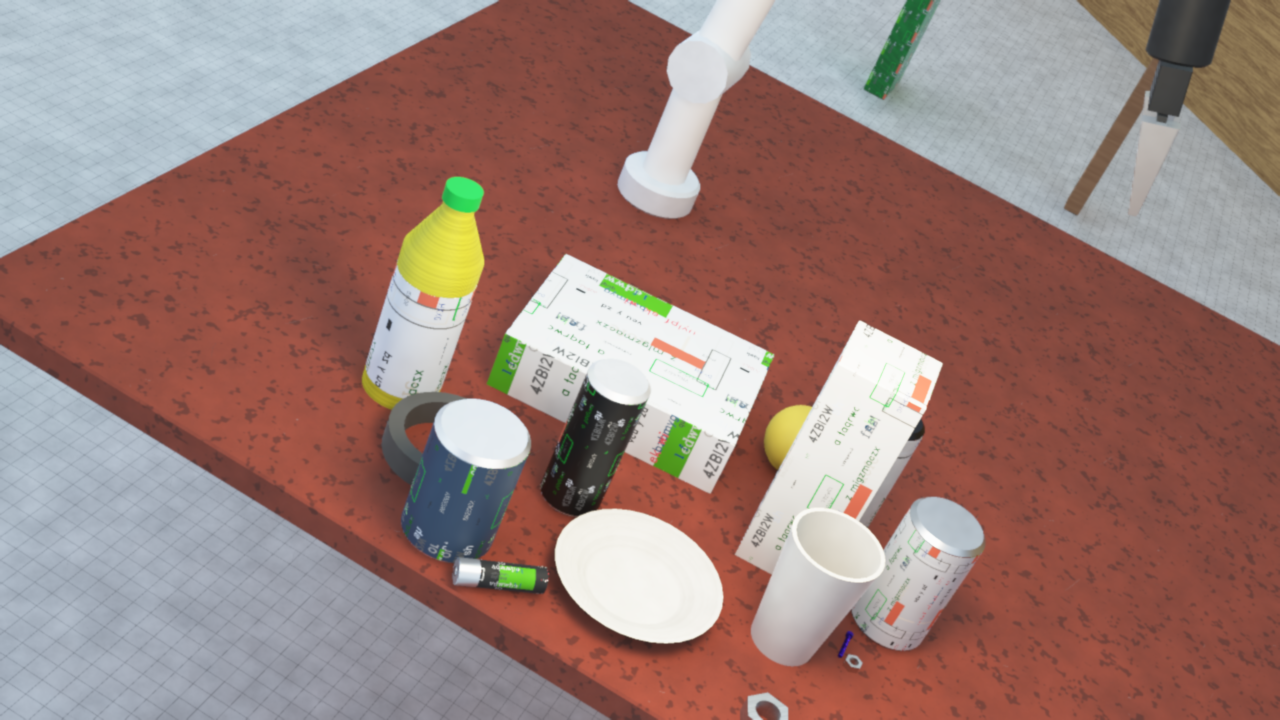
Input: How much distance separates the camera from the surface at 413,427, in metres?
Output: around 1.25 metres
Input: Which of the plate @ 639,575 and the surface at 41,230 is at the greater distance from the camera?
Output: the surface at 41,230
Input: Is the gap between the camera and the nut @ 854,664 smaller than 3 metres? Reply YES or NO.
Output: YES
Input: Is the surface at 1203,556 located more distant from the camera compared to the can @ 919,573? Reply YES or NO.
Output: YES
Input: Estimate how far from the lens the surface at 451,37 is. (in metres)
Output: around 1.83 metres
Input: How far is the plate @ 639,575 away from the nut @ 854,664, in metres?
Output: around 0.19 metres
